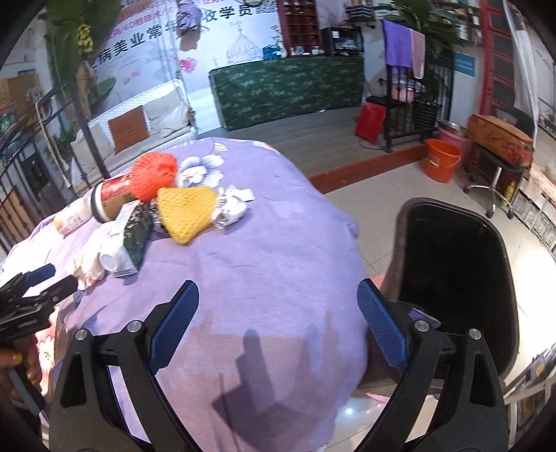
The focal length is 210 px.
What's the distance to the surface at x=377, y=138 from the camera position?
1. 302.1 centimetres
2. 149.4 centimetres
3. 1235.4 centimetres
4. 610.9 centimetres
2
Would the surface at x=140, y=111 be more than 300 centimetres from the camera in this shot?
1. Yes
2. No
2
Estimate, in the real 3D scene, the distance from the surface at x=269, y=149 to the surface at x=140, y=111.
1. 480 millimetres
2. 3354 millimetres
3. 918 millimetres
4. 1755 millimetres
4
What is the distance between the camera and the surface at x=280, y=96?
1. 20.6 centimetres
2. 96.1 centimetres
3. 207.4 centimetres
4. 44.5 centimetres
3
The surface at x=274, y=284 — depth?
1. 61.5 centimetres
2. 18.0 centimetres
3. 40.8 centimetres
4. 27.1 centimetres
2
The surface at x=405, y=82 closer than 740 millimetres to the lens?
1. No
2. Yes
1
